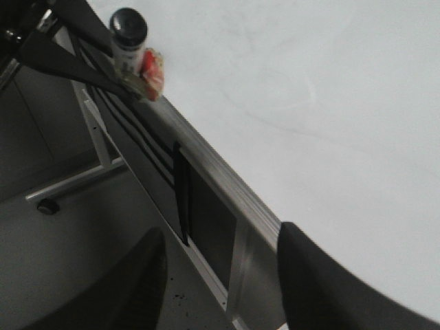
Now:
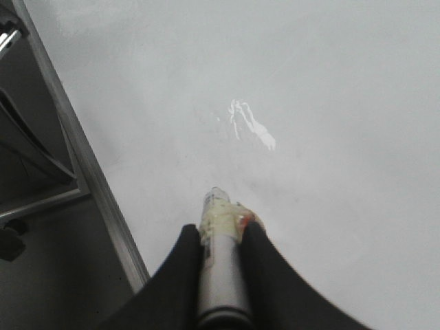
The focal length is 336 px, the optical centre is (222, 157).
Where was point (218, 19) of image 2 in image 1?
out of view
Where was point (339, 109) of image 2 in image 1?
out of view
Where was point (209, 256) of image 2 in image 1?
moved
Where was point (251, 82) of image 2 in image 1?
out of view
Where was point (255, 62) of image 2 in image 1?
out of view
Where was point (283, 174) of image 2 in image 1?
out of view
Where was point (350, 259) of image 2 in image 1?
[351, 27]
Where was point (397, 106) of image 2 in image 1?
out of view
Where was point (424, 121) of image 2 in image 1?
out of view
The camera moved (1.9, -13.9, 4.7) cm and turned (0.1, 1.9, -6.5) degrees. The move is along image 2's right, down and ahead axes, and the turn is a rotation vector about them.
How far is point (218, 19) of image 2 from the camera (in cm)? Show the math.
Match in image 1: out of view, so can't triangulate
Depth ~ 28.6 cm
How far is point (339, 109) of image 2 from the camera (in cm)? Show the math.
Match in image 1: out of view, so can't triangulate
Depth ~ 21.4 cm
